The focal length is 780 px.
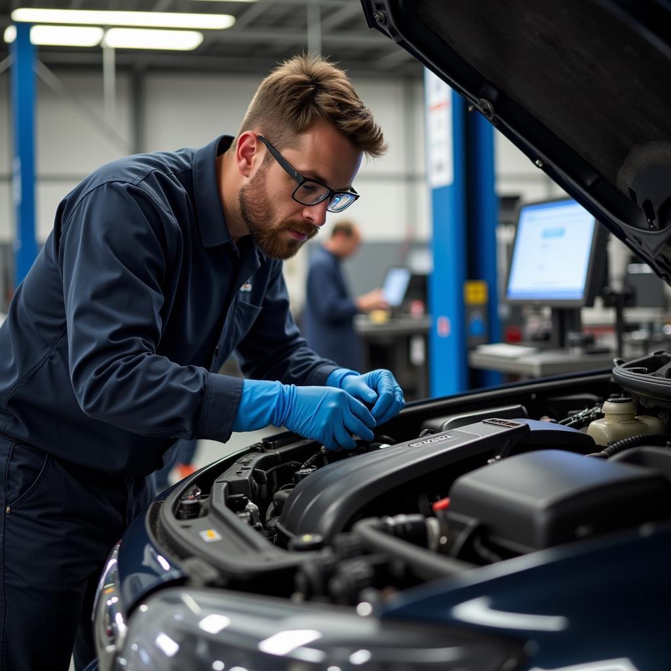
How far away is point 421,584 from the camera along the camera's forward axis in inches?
34.2

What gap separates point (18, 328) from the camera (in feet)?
4.95

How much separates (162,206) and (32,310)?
13.1 inches

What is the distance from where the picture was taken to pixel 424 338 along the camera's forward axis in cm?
667

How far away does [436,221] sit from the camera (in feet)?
12.7

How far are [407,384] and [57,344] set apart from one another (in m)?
5.47

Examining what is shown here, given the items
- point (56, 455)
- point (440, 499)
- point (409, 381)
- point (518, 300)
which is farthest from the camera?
point (409, 381)

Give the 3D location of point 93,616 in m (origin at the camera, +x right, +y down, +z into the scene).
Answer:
(-0.33, 0.39, 1.07)

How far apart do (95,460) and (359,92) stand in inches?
424

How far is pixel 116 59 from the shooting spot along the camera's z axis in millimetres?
10281

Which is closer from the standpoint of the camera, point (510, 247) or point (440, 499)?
point (440, 499)

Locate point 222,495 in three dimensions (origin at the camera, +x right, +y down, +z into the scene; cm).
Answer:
(-17, 25, 120)

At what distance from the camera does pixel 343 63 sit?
11078 millimetres

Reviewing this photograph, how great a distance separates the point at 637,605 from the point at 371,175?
37.2ft

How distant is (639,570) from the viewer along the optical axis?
742 mm

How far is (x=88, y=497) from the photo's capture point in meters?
1.50

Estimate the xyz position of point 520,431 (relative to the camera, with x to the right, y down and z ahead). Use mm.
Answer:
(308, 160, 1293)

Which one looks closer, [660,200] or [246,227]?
[660,200]

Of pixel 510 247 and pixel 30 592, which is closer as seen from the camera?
pixel 30 592

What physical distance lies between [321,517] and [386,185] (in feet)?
36.4

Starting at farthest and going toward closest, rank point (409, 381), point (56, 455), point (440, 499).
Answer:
1. point (409, 381)
2. point (56, 455)
3. point (440, 499)

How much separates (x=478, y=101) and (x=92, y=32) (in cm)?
603

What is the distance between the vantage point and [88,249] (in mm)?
1320
